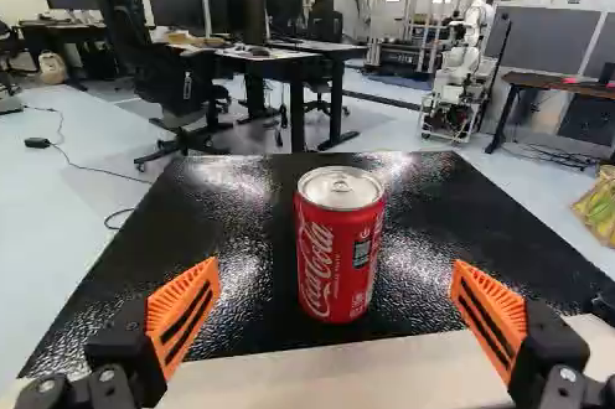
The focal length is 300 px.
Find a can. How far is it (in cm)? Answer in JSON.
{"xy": [339, 254], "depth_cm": 18.5}
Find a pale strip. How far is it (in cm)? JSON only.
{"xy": [298, 397], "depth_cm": 18.1}
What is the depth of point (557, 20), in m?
2.56
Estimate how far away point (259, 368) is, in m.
0.20
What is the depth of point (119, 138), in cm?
256.5
